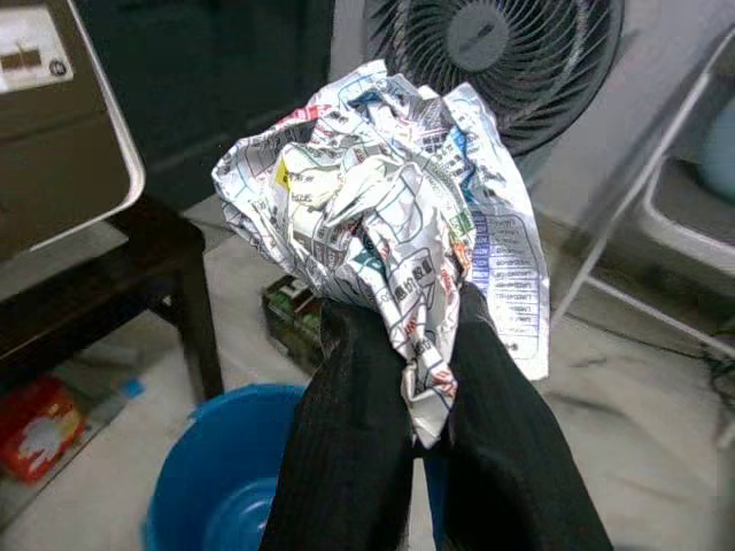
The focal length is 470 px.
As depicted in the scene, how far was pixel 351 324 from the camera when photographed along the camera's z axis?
0.071 m

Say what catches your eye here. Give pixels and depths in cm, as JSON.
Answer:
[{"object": "crumpled paper wad", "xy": [385, 214], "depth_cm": 7.9}]

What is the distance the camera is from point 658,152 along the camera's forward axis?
0.935 m

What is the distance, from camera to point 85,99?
38.5 cm

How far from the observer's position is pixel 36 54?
0.350 metres

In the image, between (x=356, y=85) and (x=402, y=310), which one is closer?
(x=402, y=310)

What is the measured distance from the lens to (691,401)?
3.302 ft

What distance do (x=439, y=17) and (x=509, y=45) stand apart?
0.081m

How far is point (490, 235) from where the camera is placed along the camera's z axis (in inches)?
4.56

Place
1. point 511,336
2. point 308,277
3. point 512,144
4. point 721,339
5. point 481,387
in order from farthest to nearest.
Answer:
point 721,339
point 512,144
point 511,336
point 308,277
point 481,387

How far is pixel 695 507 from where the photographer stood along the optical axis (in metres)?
0.850

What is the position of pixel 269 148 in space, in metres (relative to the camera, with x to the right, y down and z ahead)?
(-0.021, -0.028, 0.103)

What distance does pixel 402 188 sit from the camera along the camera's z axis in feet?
0.273

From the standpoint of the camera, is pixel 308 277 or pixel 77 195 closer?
pixel 308 277

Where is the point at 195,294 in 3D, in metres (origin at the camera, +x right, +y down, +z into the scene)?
(-0.225, 0.028, 0.614)

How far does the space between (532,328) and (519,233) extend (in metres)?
0.024

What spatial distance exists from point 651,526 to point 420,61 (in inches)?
34.30

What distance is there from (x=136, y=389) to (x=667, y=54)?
1296 millimetres
